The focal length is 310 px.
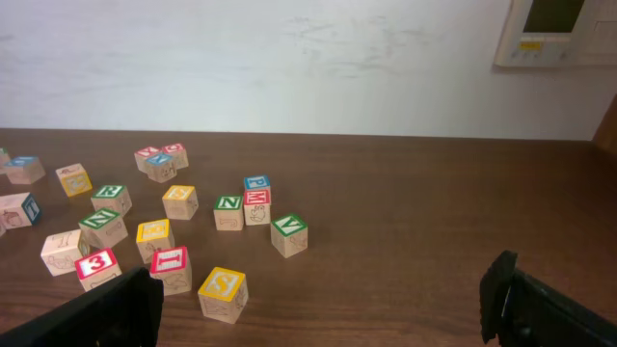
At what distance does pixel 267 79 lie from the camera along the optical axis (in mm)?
576

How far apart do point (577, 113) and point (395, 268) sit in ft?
1.83

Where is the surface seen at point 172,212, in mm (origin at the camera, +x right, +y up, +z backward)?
(-164, -49, -382)

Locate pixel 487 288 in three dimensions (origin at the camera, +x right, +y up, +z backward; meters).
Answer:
(0.053, -0.034, -0.091)

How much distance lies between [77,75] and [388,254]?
62.7 centimetres

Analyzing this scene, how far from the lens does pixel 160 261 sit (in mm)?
286

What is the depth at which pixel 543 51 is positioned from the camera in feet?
1.75

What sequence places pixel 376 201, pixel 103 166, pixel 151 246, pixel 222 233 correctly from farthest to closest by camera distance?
1. pixel 103 166
2. pixel 376 201
3. pixel 222 233
4. pixel 151 246

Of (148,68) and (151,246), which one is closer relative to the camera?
(151,246)

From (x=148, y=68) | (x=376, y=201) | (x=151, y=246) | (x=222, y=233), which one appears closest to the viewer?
(x=151, y=246)

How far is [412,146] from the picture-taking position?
58.6 centimetres

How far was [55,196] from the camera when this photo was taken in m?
0.43

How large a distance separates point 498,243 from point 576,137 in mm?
444

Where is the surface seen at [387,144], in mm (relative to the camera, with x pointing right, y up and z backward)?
(154, 54, -593)

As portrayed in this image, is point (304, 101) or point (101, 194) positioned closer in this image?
point (101, 194)

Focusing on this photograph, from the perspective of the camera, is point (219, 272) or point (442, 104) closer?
point (219, 272)

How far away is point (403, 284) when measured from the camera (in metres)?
0.30

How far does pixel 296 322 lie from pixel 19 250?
0.32m

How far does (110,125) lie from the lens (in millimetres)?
625

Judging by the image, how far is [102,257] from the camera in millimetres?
289

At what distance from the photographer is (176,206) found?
37.8 cm

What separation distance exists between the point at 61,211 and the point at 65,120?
12.61 inches

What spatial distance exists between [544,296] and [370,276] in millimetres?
255
